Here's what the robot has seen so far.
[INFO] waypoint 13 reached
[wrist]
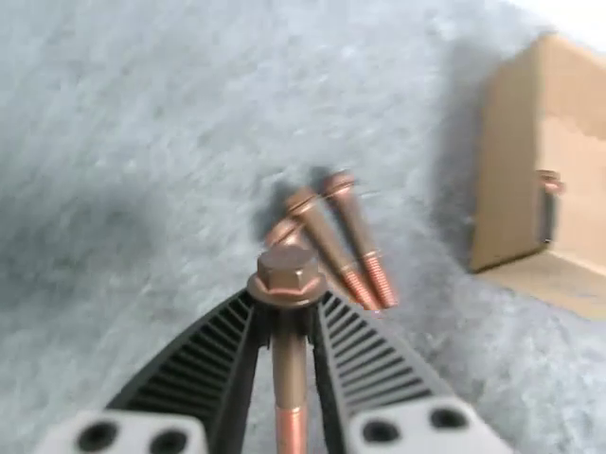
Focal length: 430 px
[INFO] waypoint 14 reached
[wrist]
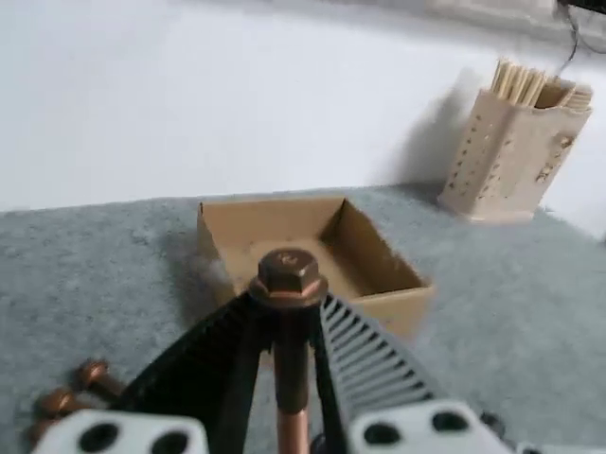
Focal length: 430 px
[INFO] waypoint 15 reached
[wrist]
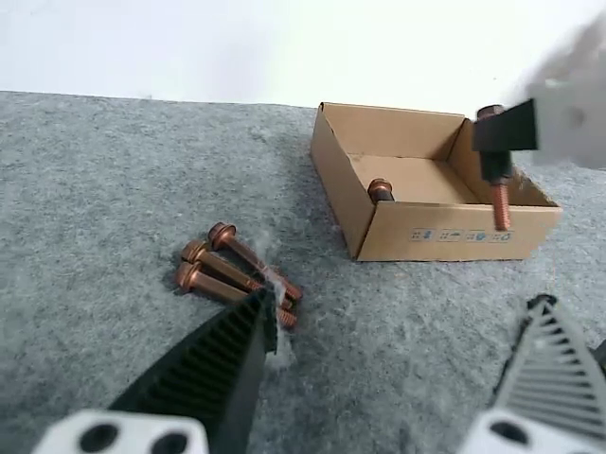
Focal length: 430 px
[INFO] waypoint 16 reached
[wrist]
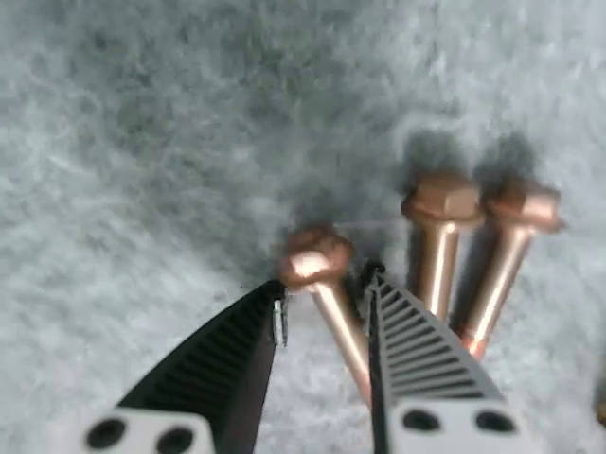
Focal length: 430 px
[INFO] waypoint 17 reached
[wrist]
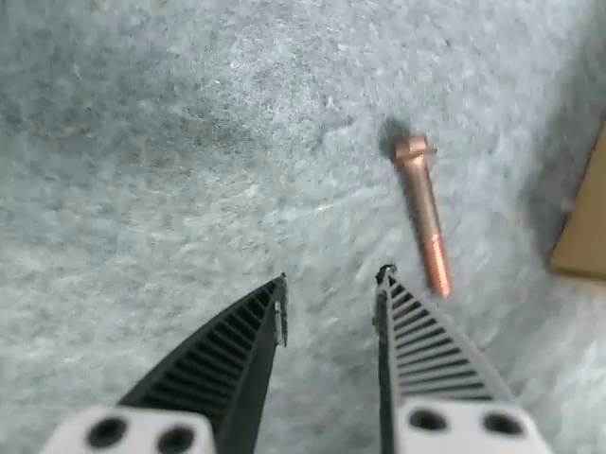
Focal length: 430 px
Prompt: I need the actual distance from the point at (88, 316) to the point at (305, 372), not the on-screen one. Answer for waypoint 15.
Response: ~121 millimetres

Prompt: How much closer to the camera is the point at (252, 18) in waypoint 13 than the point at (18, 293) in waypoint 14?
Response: 51 millimetres

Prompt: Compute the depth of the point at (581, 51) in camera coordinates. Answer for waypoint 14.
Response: ~700 millimetres

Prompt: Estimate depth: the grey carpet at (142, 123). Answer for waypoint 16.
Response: ~104 millimetres

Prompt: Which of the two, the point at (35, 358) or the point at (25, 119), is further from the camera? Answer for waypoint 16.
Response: the point at (35, 358)

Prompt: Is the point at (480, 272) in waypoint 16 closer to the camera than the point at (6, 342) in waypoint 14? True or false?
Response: true

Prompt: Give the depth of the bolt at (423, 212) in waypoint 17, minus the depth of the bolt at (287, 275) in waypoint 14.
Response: 83 millimetres

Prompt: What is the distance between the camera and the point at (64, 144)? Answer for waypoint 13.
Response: ~201 millimetres

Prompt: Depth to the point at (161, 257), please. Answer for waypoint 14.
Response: ~380 millimetres

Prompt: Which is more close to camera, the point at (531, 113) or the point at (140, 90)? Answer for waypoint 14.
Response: the point at (140, 90)

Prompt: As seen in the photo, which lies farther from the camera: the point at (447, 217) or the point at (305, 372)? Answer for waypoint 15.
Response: the point at (447, 217)

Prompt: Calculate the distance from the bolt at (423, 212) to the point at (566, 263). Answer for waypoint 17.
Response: ~76 millimetres

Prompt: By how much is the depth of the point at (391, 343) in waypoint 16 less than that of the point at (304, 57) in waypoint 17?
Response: 98 millimetres

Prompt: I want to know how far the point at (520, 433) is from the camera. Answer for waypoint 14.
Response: ~296 millimetres

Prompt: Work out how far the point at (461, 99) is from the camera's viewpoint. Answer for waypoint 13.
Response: ~300 millimetres

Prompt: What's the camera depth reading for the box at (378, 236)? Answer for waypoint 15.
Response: ~291 millimetres

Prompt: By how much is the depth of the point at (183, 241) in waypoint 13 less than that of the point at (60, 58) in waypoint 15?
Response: 201 millimetres

